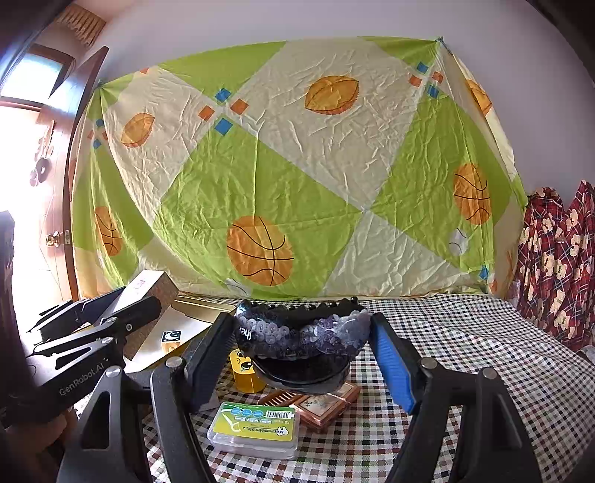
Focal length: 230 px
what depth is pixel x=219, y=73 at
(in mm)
443 mm
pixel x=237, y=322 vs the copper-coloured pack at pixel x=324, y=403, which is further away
The copper-coloured pack at pixel x=324, y=403
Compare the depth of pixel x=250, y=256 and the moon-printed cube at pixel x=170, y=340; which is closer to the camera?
The moon-printed cube at pixel x=170, y=340
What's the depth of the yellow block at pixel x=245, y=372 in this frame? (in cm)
22.8 cm
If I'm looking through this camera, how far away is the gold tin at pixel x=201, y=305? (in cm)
41.1 cm
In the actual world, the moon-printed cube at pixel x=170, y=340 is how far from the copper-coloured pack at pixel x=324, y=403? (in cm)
22.6 cm
